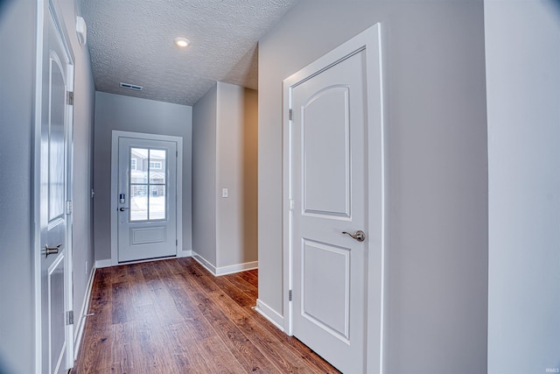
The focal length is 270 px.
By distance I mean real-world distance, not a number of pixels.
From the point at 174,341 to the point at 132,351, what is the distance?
0.29 metres

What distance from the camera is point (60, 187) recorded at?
1.64 meters

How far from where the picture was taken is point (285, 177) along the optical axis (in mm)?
2293

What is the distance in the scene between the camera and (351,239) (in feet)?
5.62

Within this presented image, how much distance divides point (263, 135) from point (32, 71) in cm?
184

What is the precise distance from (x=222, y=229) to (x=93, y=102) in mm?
2479

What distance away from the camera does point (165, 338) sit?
7.29 feet

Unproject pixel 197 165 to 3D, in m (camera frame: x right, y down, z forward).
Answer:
(-1.38, -0.35, 4.59)

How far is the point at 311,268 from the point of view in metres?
2.05

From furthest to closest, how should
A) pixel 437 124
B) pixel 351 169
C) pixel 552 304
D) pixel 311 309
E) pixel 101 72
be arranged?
1. pixel 101 72
2. pixel 311 309
3. pixel 351 169
4. pixel 437 124
5. pixel 552 304

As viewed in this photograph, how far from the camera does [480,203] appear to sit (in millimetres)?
1105

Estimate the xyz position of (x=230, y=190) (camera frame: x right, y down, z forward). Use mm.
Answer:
(-712, 50, 3955)

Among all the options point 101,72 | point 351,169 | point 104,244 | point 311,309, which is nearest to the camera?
point 351,169

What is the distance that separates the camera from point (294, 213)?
7.30 feet

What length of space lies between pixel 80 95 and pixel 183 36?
1071 millimetres

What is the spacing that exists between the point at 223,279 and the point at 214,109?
2.37 metres

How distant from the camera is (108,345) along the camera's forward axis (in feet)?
6.94

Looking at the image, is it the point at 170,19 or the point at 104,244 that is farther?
the point at 104,244

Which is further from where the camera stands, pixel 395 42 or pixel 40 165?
pixel 395 42

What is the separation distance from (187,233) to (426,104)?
441 cm

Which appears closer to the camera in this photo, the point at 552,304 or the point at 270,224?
the point at 552,304

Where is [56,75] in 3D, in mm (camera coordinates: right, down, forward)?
(-1204, -599, 1479)

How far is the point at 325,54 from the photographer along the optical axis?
1.91 m
